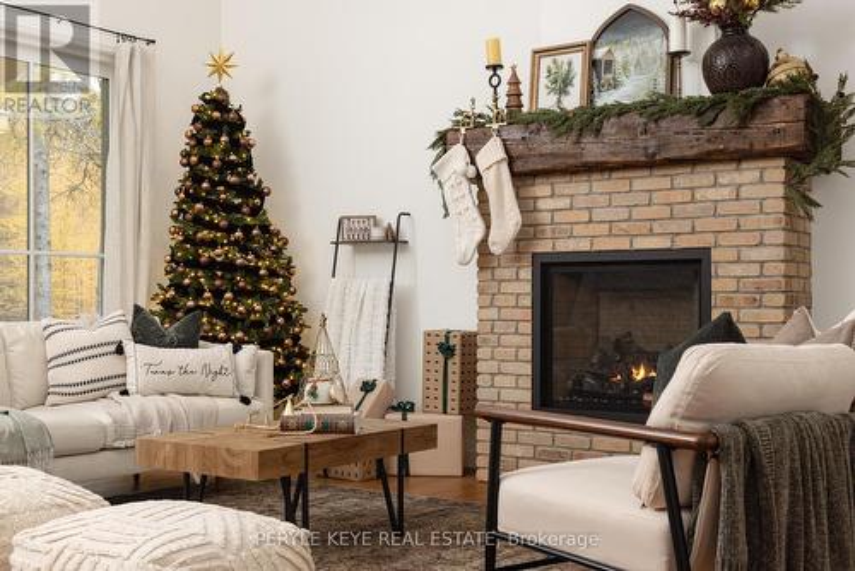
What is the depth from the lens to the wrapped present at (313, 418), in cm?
355.1
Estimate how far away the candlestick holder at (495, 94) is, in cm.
510.2
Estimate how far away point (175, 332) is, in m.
4.910
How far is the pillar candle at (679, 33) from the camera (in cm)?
461.3
